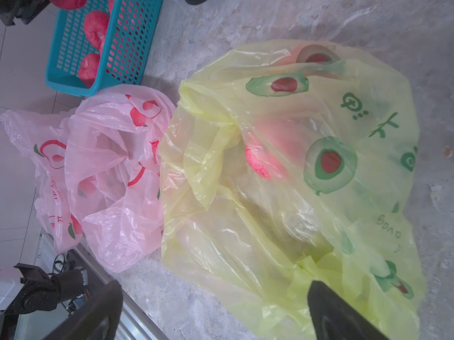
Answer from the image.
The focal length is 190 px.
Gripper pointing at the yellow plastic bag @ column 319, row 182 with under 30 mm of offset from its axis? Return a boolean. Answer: False
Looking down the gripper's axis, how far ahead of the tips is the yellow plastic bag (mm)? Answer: 70 mm.
